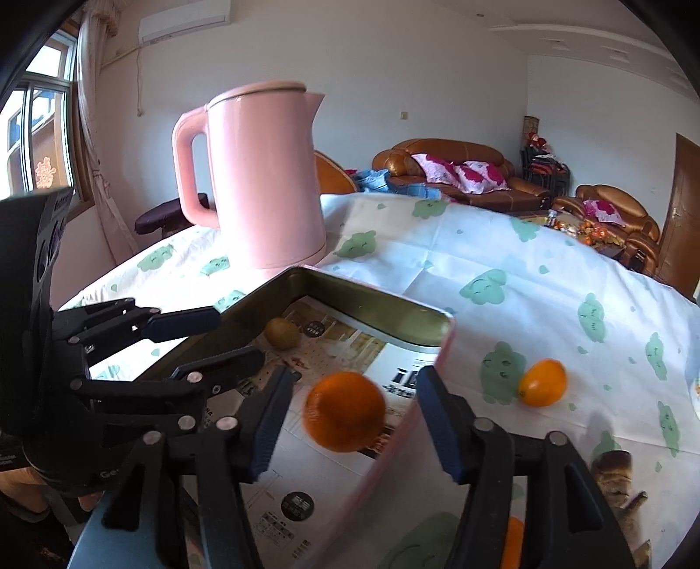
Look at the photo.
Query: Judging from the image, how far is the surface at x=543, y=331 from the cloud-print tablecloth at x=503, y=244?
Result: About 5 in.
Query: Judging from the image, how far is the surface at x=154, y=140 from the surface at x=195, y=427?
Result: About 99 in.
Query: Judging from the image, how far is the surface at x=538, y=287 from the surface at x=442, y=91?
Result: About 128 in.
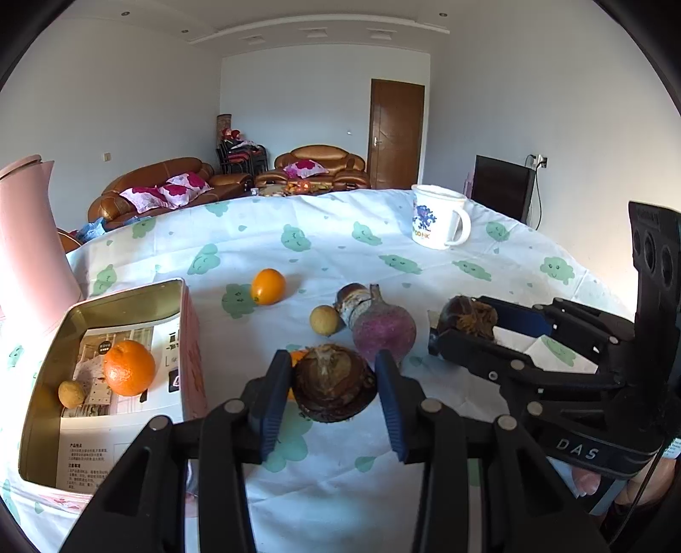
Query: Judging from the image, how far is the surface at x=227, y=159 from the surface at x=213, y=165?
Result: About 16 in.
Query: Judging from the image, how far is the surface at x=229, y=84 from the surface at x=433, y=89?
Result: About 134 in.
Query: Judging from the image, how far is the surface at x=325, y=467 from the surface at x=155, y=295?
Result: About 9 in.
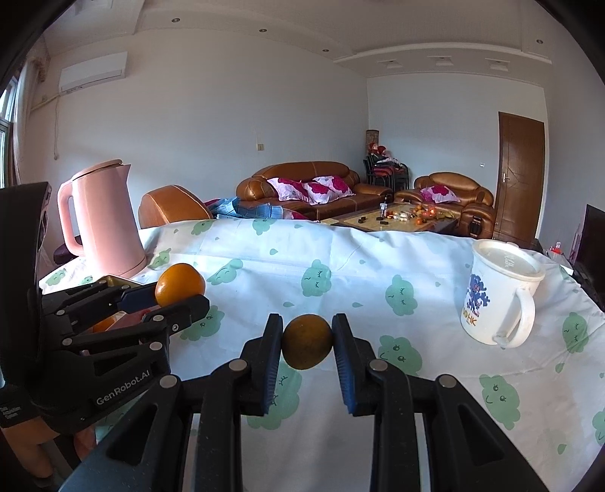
Query: Judging from the image, how far is the dull orange at x=307, y=341 from the surface at x=222, y=83?
Result: About 122 in.
Query: Judging from the image, how far is the surface at x=244, y=410 from the surface at x=342, y=77?
Result: About 183 in.
Query: Judging from the image, how far is the surface at x=413, y=370 from the surface at x=163, y=165?
Result: About 105 in.
